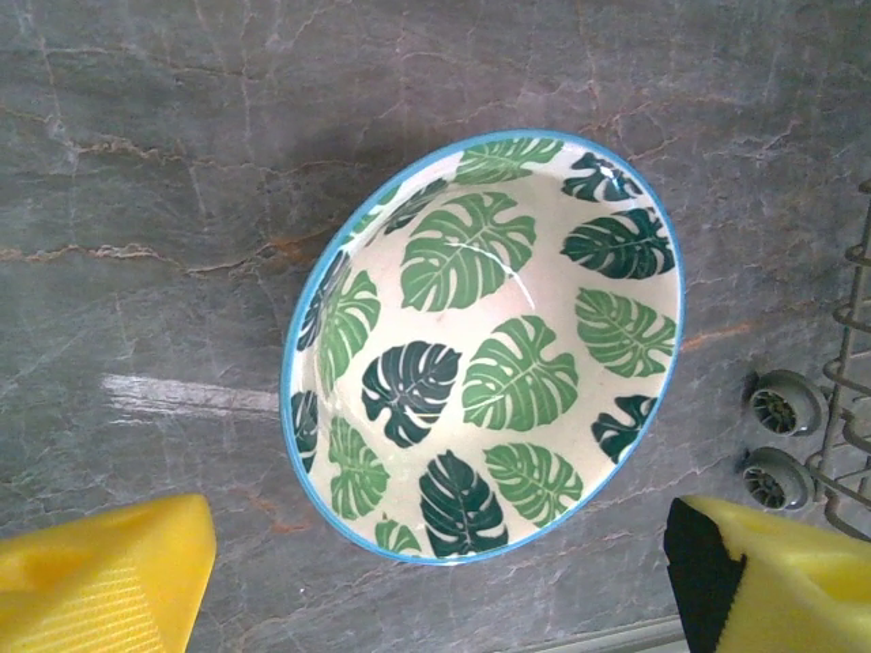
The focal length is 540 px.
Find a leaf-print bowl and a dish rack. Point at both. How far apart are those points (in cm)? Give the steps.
Leaf-print bowl: at (485, 336), depth ≈ 19.1 cm
Dish rack: at (787, 404), depth ≈ 26.9 cm
Difference in the image plane ≈ 16.6 cm
Depth difference = 26.9 - 19.1 = 7.8 cm
Straight-line distance = √(difference in the image plane² + depth difference²) = √(16.6² + 7.8²) = 18.3 cm
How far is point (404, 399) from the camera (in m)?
0.183
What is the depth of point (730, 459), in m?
0.308
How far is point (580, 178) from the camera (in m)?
0.140
